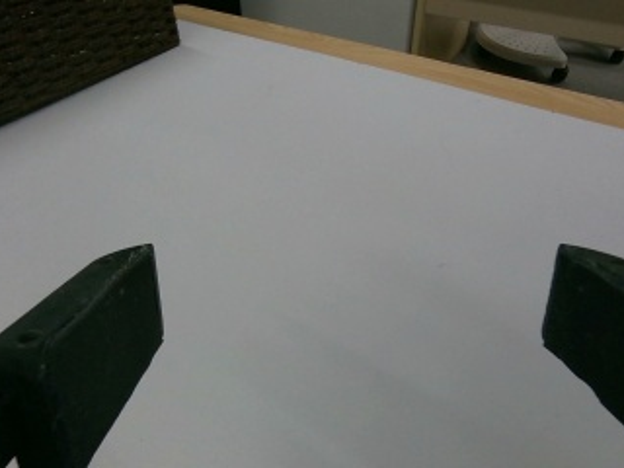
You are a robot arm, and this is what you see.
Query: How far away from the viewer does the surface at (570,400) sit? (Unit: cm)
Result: 19.4 centimetres
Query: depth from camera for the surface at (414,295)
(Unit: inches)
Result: 9.5 inches
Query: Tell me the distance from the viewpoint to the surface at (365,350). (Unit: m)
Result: 0.218 metres
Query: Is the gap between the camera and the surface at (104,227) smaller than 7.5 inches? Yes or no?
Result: no
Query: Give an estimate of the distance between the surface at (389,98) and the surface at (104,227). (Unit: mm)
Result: 273 millimetres
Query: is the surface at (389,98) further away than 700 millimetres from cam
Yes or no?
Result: no
